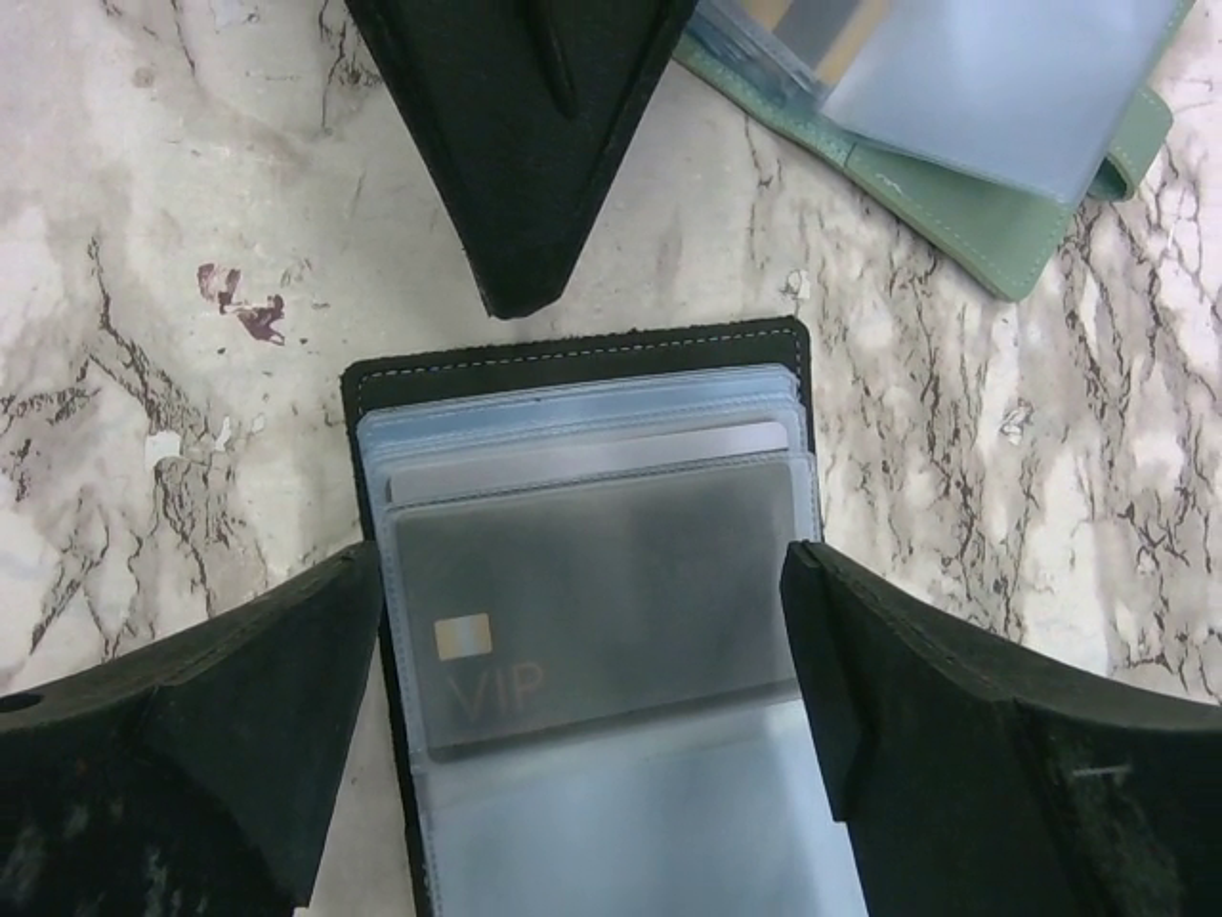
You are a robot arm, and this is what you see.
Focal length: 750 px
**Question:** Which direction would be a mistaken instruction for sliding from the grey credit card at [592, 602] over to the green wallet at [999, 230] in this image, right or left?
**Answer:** left

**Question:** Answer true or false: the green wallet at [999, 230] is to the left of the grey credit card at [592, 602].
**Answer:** false

